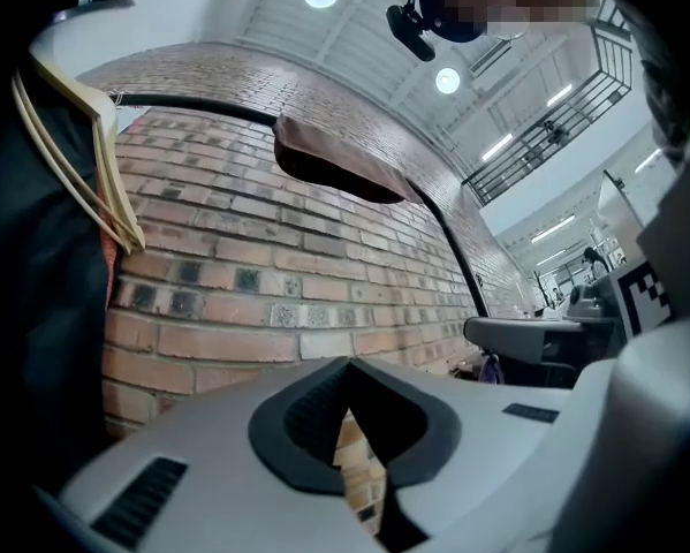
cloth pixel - (333,168)
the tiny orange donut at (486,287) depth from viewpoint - not in this picture
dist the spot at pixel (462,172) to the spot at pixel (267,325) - 573.8 centimetres
